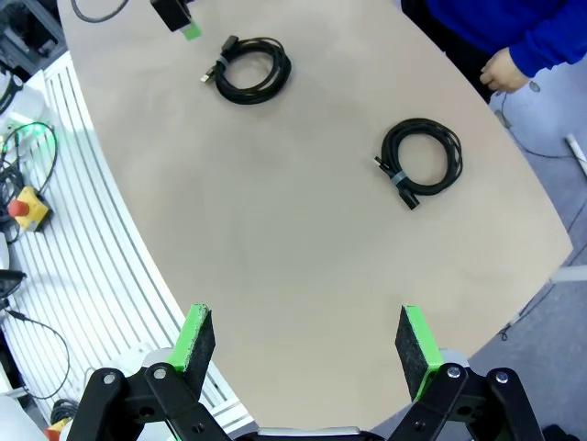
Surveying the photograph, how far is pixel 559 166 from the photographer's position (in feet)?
4.513

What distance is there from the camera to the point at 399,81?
493mm

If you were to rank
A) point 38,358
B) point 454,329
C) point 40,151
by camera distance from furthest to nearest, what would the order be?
point 40,151, point 38,358, point 454,329

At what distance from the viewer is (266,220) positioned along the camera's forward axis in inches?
18.27

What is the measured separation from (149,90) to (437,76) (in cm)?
49.7

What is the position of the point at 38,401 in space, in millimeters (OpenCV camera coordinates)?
(-638, 431, 562)

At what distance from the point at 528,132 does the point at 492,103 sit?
0.260m

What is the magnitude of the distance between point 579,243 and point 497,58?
142.1 cm

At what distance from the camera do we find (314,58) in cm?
50.2

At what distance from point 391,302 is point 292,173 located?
0.758ft

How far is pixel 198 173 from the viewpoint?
1.566 ft

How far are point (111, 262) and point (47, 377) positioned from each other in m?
0.355

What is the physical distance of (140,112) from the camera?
1.630ft

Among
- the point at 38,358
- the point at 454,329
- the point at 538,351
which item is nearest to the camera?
the point at 454,329

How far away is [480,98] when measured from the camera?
48.6 centimetres

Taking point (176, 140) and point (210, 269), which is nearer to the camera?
point (210, 269)

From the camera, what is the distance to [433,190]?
17.65 inches

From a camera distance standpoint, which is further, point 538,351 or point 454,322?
point 538,351

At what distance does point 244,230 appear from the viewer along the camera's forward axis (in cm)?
46.3

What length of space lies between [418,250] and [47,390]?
857 mm

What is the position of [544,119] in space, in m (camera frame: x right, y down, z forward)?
(1.397, -0.607, 1.416)

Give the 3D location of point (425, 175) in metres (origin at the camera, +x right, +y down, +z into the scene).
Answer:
(0.195, -0.080, 0.468)
